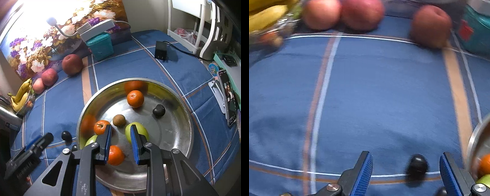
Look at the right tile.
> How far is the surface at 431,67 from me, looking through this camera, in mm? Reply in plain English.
The depth of the surface at 431,67 is 265 mm.
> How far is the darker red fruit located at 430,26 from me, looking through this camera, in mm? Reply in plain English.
The depth of the darker red fruit located at 430,26 is 252 mm.
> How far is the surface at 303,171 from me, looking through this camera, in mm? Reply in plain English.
The depth of the surface at 303,171 is 177 mm.
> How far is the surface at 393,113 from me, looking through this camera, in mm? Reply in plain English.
The depth of the surface at 393,113 is 219 mm.
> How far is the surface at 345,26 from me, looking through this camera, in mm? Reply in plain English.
The depth of the surface at 345,26 is 306 mm.
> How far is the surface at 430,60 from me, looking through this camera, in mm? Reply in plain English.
The depth of the surface at 430,60 is 273 mm.
